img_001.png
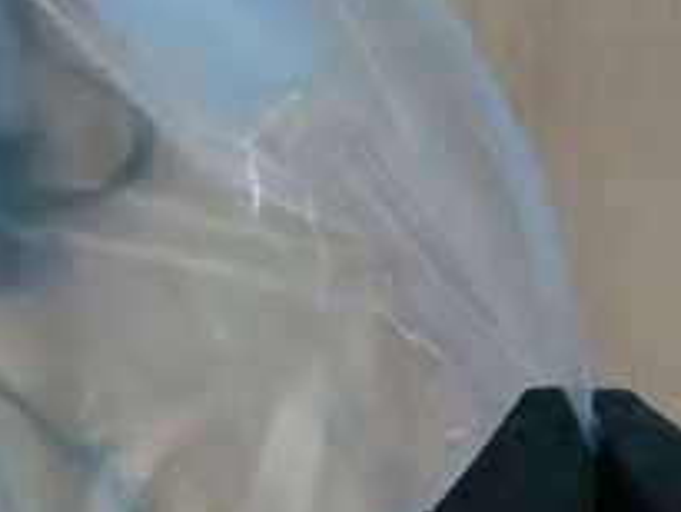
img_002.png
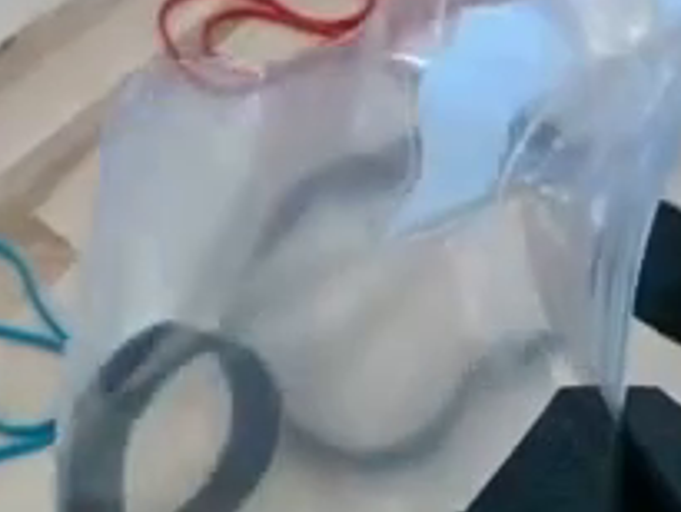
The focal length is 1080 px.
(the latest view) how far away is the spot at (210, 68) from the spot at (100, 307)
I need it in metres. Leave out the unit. 0.096
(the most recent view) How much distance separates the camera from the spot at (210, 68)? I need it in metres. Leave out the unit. 0.377
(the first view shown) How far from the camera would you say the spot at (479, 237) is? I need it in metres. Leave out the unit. 0.321
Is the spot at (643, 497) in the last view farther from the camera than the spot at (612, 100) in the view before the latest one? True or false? False
